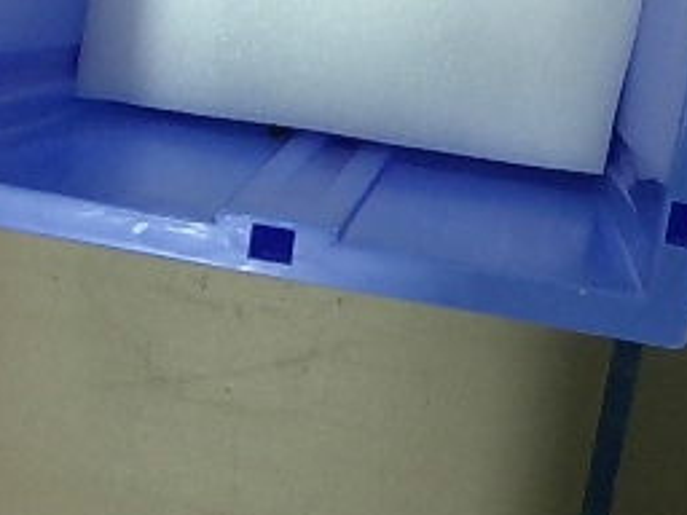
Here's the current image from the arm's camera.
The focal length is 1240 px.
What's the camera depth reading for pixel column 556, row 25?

approximately 37.9 centimetres

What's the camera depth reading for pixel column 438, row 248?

approximately 30.9 centimetres

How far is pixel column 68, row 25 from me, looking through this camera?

approximately 38.4 centimetres

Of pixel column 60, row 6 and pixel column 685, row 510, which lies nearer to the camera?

pixel column 60, row 6

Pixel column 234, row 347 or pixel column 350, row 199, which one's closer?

pixel column 350, row 199

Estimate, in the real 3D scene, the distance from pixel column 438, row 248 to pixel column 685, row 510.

approximately 19.1 centimetres

